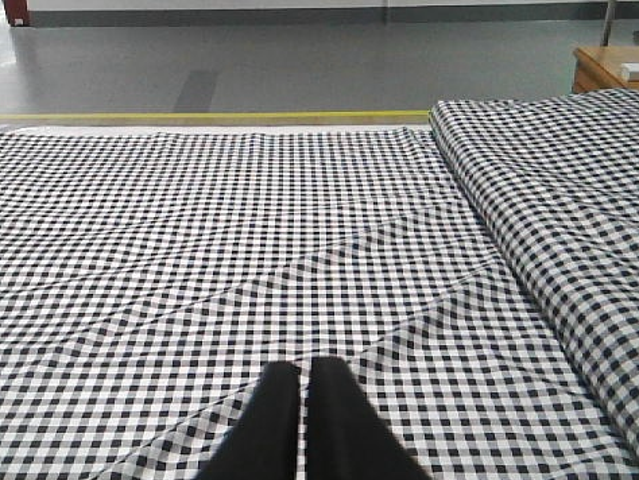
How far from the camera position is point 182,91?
11.564 ft

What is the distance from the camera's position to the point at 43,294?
0.923m

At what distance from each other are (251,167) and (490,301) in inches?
23.26

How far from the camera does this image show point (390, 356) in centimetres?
79.7

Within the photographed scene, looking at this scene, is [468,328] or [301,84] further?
[301,84]

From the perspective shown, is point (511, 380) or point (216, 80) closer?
point (511, 380)

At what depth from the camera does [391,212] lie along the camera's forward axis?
1.124m

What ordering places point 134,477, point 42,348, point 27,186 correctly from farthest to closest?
point 27,186 → point 42,348 → point 134,477

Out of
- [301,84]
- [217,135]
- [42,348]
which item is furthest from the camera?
[301,84]

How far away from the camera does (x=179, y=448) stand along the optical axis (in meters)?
0.671

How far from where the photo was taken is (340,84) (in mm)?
3594

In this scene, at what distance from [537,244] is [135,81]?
3215 mm

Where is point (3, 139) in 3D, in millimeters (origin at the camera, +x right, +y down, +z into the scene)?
(-684, -217, 1436)

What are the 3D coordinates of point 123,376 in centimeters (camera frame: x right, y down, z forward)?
(-22.7, 15.9, 77.0)

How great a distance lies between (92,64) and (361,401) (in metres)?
4.321

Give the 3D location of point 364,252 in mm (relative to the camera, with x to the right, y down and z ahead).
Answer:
(69, 20, 1011)

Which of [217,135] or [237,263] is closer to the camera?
[237,263]

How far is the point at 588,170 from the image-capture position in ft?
3.579

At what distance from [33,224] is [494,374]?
776 millimetres

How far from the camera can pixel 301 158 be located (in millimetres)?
1339

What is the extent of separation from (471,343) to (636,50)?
1.548m

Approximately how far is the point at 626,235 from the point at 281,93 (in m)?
2.753

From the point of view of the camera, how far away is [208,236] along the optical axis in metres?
1.063
